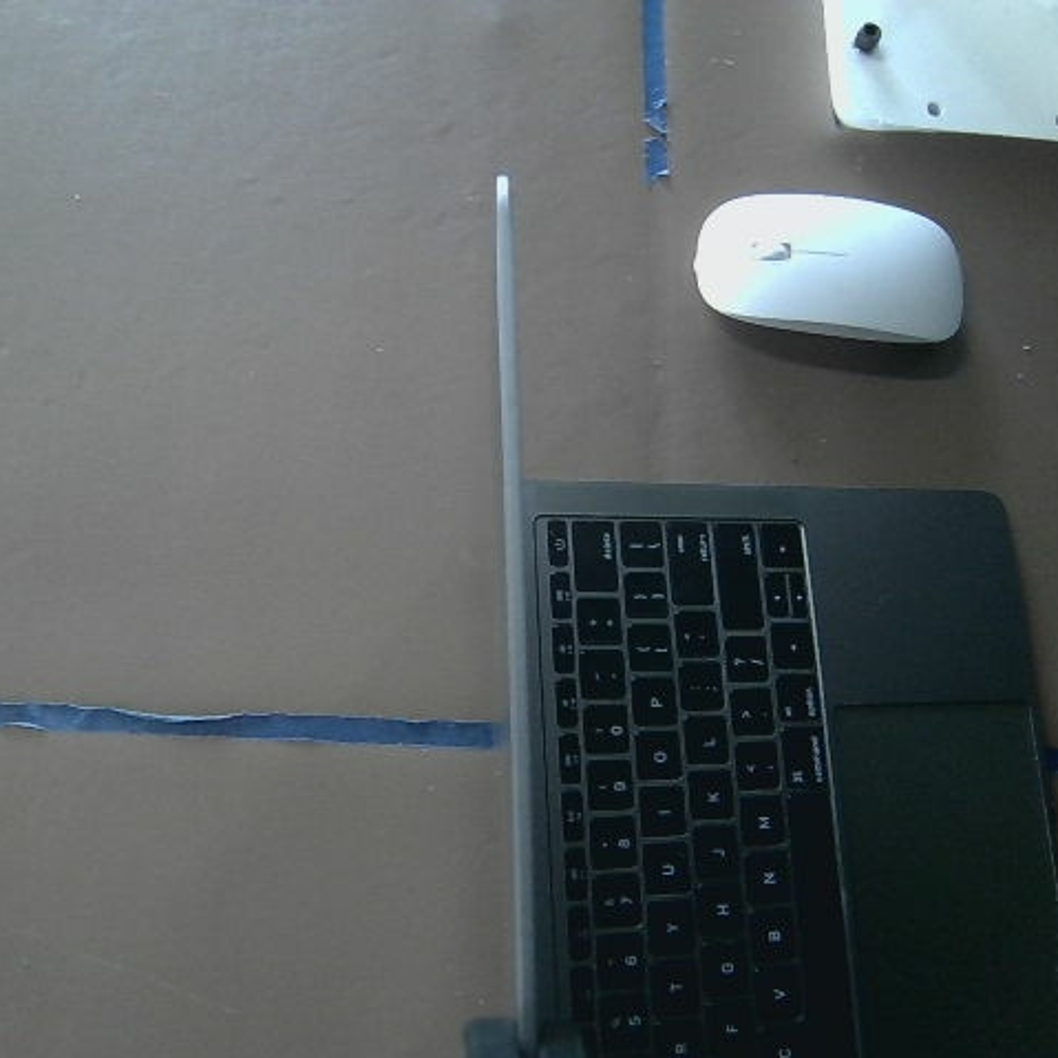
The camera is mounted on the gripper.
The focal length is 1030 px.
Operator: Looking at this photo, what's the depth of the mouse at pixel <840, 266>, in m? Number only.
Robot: 0.411
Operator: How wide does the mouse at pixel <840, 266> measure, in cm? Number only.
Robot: 5.7
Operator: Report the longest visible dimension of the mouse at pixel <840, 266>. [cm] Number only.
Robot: 10.9
